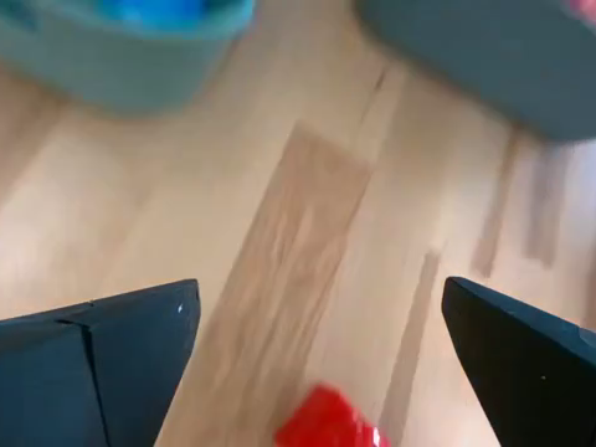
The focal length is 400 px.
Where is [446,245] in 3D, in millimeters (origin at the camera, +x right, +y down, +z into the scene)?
(79, 12, 217)

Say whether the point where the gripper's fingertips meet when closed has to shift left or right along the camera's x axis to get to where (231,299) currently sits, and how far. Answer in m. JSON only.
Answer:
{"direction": "left", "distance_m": 0.035}

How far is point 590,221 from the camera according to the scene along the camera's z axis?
0.867 ft

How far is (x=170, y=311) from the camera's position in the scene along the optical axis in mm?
85

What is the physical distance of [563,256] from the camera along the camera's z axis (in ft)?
0.817

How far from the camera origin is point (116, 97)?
0.149 metres

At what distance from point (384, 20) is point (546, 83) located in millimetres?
90

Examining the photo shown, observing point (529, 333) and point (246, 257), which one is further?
point (246, 257)

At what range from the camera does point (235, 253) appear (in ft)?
0.567

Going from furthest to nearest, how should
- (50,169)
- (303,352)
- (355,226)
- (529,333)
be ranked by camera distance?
1. (355,226)
2. (303,352)
3. (50,169)
4. (529,333)

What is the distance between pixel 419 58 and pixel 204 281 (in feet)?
0.544

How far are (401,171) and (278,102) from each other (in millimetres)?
74

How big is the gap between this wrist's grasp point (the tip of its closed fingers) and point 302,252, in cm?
7.5

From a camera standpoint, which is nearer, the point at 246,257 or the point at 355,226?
the point at 246,257

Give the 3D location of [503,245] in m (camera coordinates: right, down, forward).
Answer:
(0.117, 0.012, 0.232)

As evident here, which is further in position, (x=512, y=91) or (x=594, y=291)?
(x=594, y=291)

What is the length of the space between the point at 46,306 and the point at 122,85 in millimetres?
84

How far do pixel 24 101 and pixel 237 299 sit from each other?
11.6 cm

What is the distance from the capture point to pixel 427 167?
0.222 m

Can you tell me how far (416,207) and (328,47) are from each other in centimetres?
9.6

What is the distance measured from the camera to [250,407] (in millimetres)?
163

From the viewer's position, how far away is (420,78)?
0.232 meters

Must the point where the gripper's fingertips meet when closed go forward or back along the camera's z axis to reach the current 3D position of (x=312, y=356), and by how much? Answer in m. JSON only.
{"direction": "forward", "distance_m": 0.067}

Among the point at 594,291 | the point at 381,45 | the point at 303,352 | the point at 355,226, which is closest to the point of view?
the point at 303,352

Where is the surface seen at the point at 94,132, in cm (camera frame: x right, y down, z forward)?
(-8.3, -3.7, 16.1)

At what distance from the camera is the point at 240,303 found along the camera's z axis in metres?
0.169

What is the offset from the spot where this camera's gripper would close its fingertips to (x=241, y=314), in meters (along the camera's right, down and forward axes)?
(-0.031, 0.019, 0.059)
